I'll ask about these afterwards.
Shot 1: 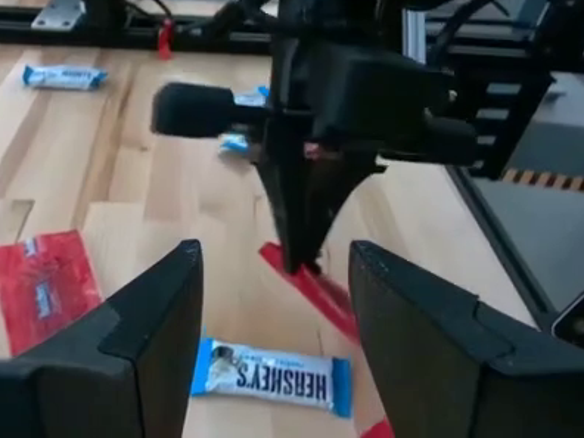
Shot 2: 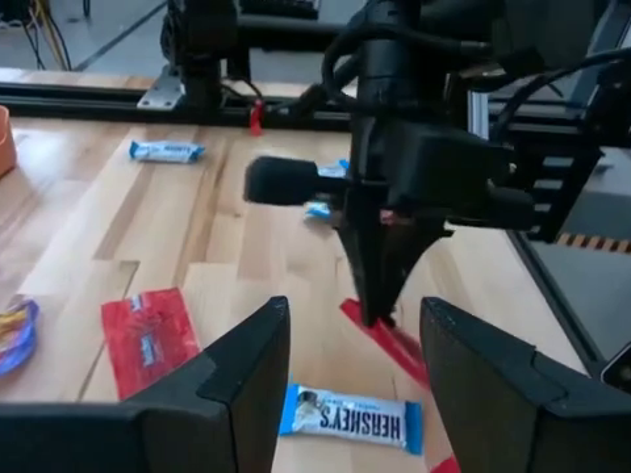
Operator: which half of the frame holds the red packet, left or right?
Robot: left
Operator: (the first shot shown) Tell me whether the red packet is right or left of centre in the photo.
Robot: left
